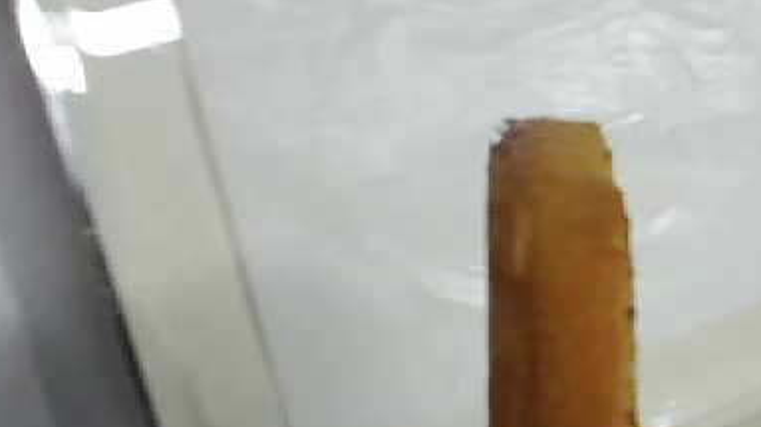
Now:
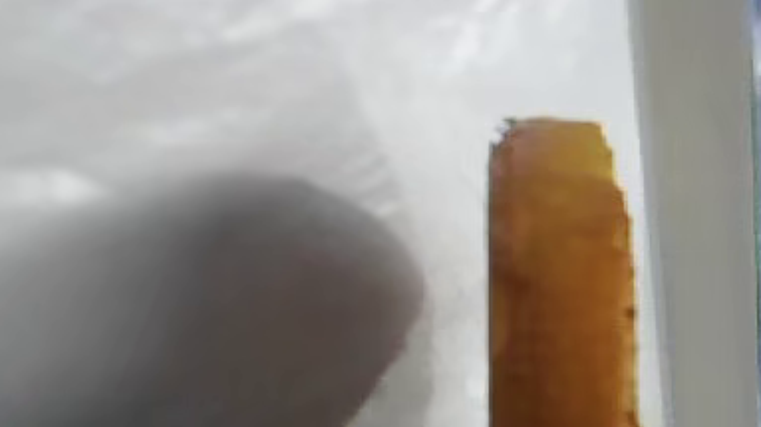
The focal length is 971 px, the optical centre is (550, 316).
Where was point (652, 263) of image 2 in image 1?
out of view
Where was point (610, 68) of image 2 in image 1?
out of view
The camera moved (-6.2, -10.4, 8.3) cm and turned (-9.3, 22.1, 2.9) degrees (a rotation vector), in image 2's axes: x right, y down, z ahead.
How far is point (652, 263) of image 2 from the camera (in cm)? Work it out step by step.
Match in image 1: out of view, so can't triangulate
Estimated depth: about 25.3 cm
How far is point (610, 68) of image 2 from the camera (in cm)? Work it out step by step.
Match in image 1: out of view, so can't triangulate
Estimated depth: about 22.1 cm
